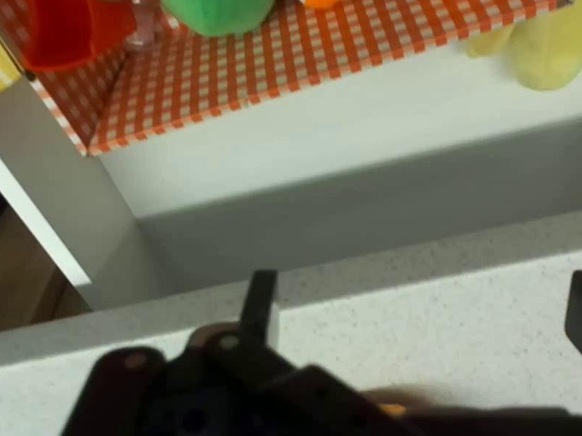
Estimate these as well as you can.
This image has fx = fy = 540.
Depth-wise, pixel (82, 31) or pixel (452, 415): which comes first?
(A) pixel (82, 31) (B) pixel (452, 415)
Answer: B
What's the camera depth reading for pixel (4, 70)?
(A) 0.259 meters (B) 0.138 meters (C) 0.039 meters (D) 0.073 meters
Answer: A
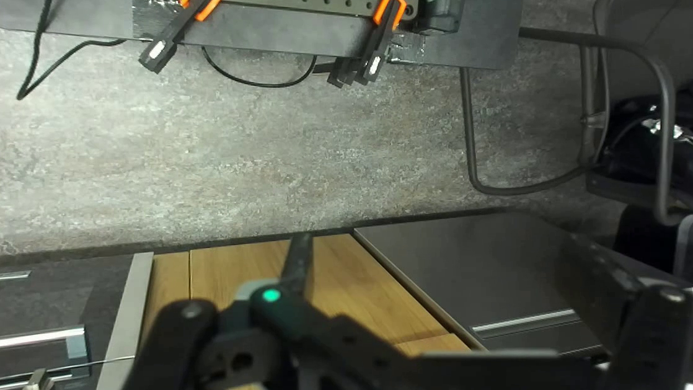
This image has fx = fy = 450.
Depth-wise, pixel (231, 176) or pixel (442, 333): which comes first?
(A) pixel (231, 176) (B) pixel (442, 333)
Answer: B
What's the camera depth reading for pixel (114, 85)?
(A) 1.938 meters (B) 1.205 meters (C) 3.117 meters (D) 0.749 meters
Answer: B
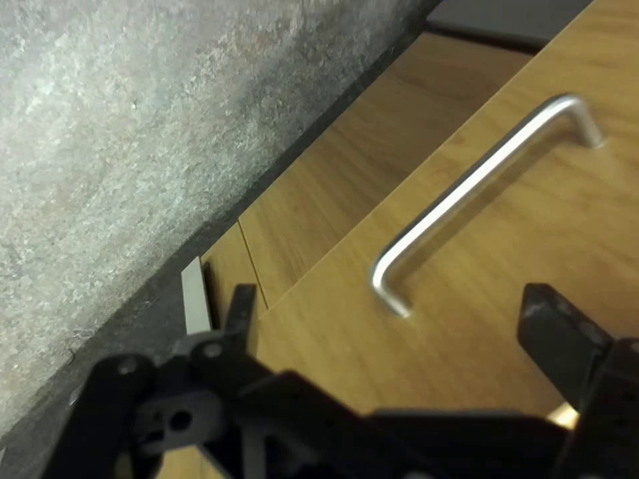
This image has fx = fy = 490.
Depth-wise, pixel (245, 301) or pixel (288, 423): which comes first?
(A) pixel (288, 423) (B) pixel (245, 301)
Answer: A
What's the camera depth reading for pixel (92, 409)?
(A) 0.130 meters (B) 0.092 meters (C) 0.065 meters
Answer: B
